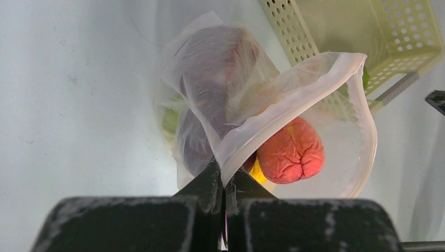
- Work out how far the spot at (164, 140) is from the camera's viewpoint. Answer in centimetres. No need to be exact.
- 35 centimetres
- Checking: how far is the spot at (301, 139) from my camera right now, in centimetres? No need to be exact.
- 21 centimetres
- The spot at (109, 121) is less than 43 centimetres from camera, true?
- Yep
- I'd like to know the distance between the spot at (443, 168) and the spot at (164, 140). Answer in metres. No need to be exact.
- 0.61 metres
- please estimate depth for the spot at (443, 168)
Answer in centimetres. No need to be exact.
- 52 centimetres
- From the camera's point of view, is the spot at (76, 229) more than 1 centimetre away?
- Yep
